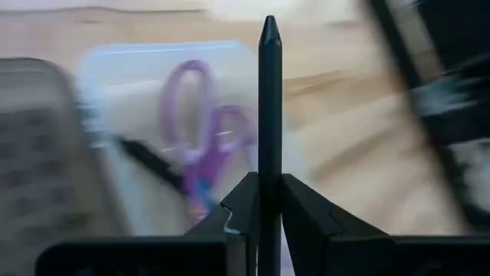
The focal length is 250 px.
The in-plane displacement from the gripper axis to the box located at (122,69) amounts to 0.108 m left and 0.042 m up.
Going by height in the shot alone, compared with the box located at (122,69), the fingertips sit lower.
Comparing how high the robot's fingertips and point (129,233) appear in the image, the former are higher.
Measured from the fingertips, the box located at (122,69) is 0.156 m away.
